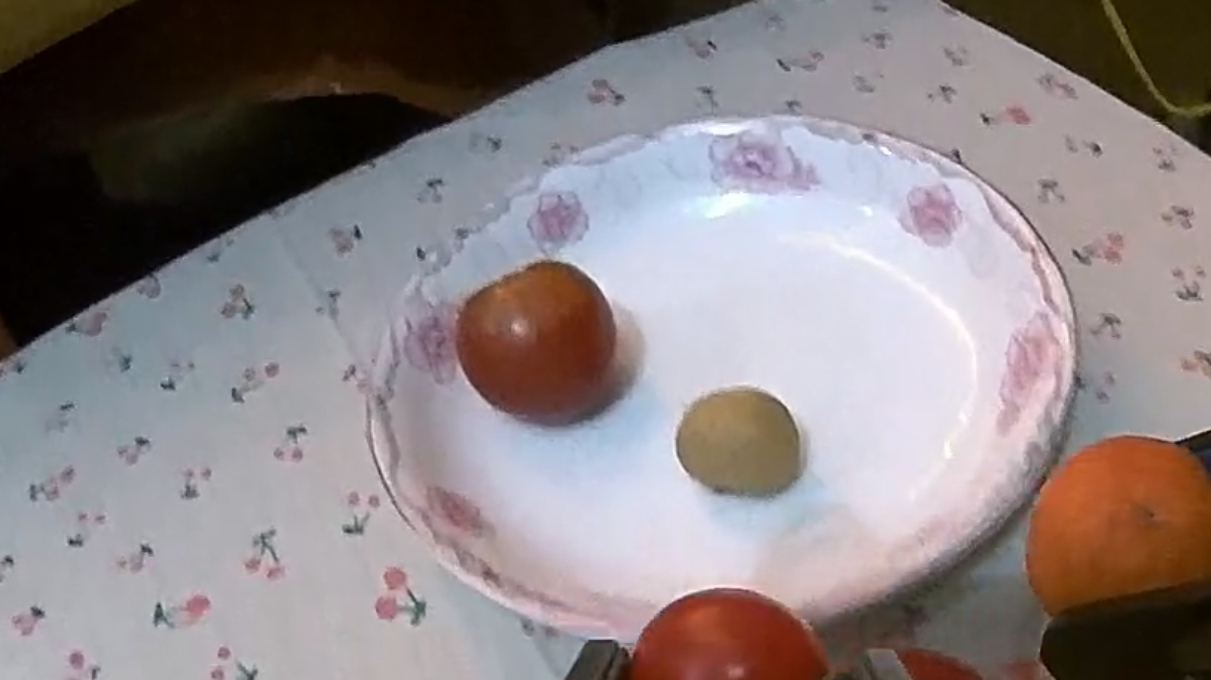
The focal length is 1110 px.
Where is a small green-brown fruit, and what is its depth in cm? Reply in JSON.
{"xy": [736, 443], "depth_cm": 26.1}
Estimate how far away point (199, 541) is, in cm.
28.9
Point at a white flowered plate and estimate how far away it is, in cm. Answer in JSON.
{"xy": [926, 306], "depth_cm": 30.5}
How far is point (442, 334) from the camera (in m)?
0.300
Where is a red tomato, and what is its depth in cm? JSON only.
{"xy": [535, 339], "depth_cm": 27.3}
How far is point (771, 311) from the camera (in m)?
0.316
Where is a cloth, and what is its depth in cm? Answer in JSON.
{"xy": [138, 514], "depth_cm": 29.7}
